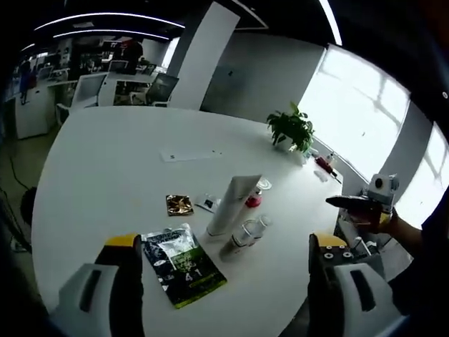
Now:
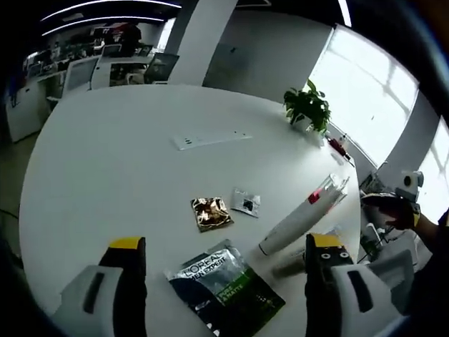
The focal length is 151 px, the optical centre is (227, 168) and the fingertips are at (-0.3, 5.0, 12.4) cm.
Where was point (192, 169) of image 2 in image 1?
[172, 176]
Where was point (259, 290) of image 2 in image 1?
[204, 263]
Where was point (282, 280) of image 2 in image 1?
[227, 262]
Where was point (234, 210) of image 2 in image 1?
[197, 205]
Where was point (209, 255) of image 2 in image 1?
[171, 230]
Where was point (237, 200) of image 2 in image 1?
[201, 199]
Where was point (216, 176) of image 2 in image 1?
[189, 182]
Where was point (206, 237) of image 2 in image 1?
[172, 219]
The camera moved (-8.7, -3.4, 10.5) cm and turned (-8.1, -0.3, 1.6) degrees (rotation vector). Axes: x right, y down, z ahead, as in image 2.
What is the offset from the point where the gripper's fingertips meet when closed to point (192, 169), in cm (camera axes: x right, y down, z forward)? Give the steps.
Match in image 1: (172, 176)
Lens distortion: too large to triangulate
Depth ≈ 31.8 cm
Right of the camera ≈ -7.4 cm
Down from the camera ≈ 0.4 cm
Offset = (right, down, depth) − fingertips = (-7.4, 0.4, 31.8) − (-0.3, 5.0, 12.4) = (-7.1, -4.6, 19.4) cm
Between the fingers? no
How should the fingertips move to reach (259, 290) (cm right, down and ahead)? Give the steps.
Match in image 1: (204, 263)
Lens distortion: too large to triangulate
Depth ≈ 16.9 cm
Right of the camera ≈ 4.9 cm
Down from the camera ≈ 18.5 cm
Offset = (right, down, depth) − fingertips = (4.9, 18.5, 16.9) − (-0.3, 5.0, 12.4) = (5.2, 13.5, 4.5) cm
Between the fingers? no
